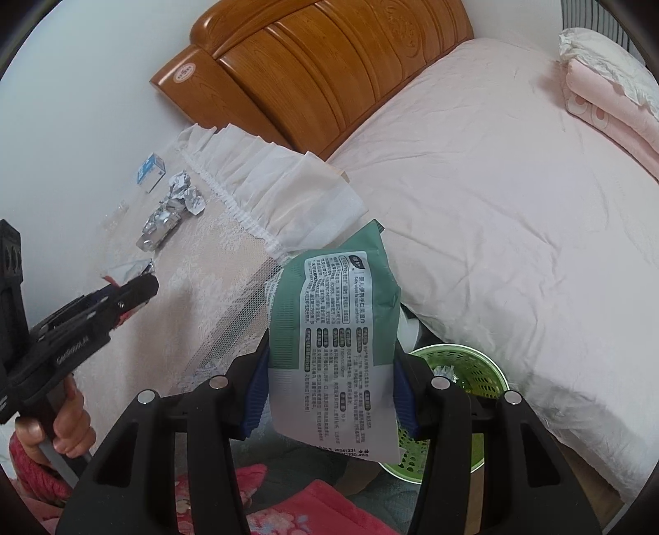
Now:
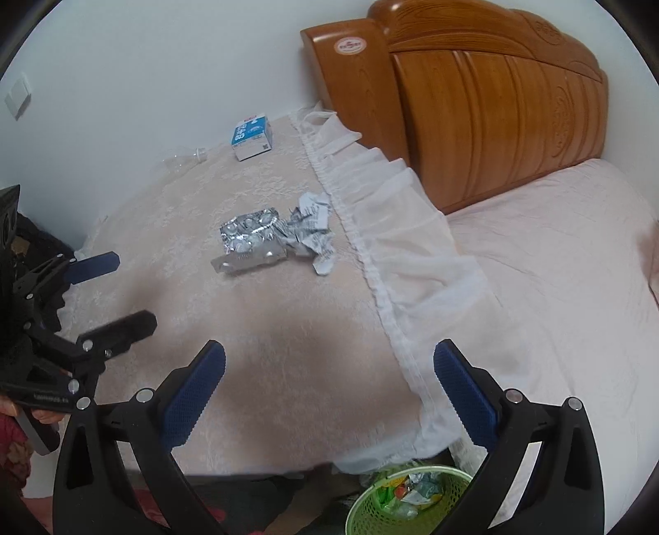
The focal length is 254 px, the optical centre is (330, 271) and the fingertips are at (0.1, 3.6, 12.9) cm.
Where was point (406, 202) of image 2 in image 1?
[243, 146]
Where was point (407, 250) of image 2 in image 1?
[247, 180]
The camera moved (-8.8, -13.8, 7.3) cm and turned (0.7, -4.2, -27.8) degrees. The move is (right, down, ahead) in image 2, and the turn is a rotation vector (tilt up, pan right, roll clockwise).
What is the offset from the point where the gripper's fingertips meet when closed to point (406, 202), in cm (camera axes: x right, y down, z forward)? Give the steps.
In image 1: (243, 146)
Lens distortion: too large to triangulate
Depth by eye ≈ 23.7 cm
Right of the camera ≈ 7.6 cm
Down from the camera ≈ -6.8 cm
From the fingertips = (right, down, depth) - fingertips = (7.6, -6.8, 23.7) - (0.1, 3.6, 12.9) = (7.5, -10.4, 10.8) cm
Would the fingertips close on that exact spot? no
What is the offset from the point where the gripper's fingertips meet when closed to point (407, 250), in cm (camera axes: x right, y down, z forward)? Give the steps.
In image 1: (247, 180)
Lens distortion: too large to triangulate
Depth by eye ≈ 21.3 cm
Right of the camera ≈ 6.7 cm
Down from the camera ≈ -1.8 cm
From the fingertips = (right, down, depth) - fingertips = (6.7, -1.8, 21.3) - (0.1, 3.6, 12.9) = (6.6, -5.4, 8.4) cm
Would the fingertips close on that exact spot? no
